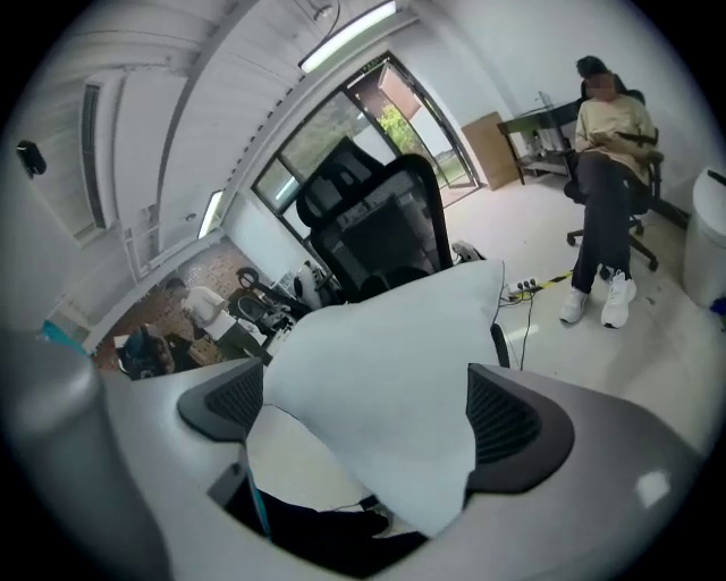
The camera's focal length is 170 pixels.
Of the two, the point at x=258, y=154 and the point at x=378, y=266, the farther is the point at x=258, y=154.
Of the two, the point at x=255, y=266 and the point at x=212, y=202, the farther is the point at x=255, y=266.
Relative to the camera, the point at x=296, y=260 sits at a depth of 3.53 meters.
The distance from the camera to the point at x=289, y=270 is 3.72 meters.
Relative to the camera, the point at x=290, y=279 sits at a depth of 3.74 meters.
